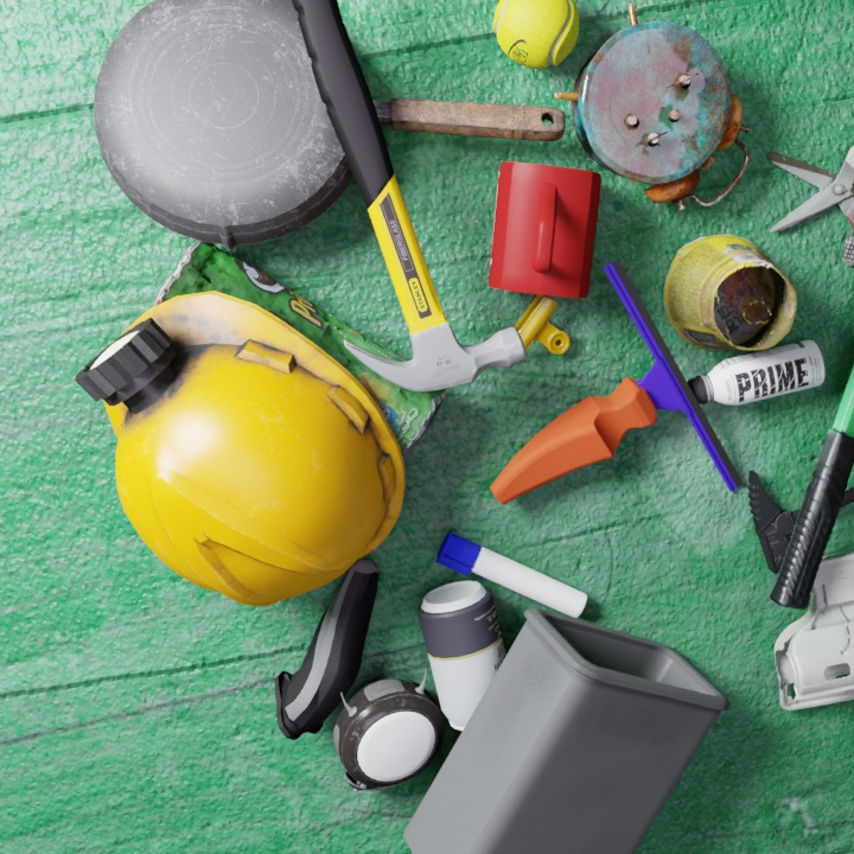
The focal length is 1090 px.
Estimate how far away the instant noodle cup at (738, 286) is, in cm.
88.0
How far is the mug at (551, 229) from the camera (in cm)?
84.2
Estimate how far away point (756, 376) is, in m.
0.91
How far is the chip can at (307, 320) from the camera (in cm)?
85.2
